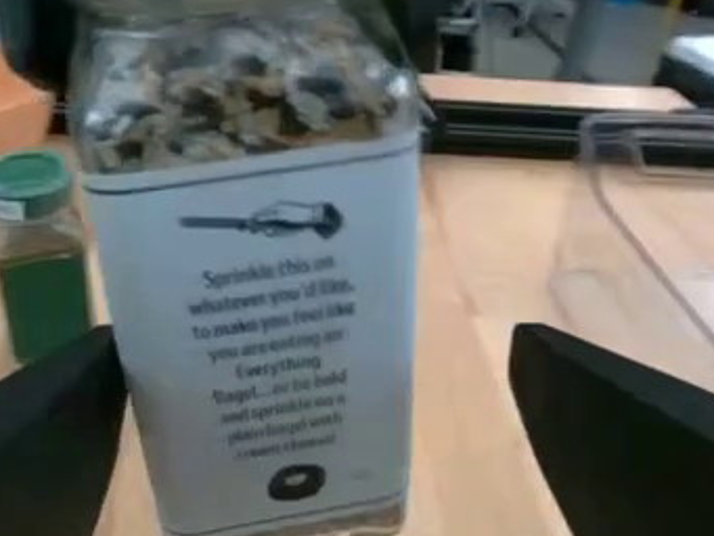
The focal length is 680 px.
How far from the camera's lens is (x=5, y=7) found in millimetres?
77

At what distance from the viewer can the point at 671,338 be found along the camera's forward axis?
0.435m

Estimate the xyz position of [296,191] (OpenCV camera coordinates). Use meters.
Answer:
(-0.008, -0.010, 0.083)

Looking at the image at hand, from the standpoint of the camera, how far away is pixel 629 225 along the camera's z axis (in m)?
0.536

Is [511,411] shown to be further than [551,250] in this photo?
No

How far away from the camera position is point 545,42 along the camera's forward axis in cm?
341.3

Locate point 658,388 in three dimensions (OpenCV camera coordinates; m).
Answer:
(0.034, 0.014, 0.086)

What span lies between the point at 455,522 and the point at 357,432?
225 mm

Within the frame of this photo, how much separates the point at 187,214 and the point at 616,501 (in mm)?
62

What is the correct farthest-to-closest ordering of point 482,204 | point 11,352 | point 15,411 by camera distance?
point 482,204
point 11,352
point 15,411

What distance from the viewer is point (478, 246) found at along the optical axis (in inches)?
19.11

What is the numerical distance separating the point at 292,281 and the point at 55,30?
44 mm

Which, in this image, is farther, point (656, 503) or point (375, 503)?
point (375, 503)

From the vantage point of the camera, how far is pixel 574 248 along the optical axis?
19.68 inches

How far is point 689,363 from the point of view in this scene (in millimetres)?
418

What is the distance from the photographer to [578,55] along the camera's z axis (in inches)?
101.73

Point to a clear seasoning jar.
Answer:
(248, 250)
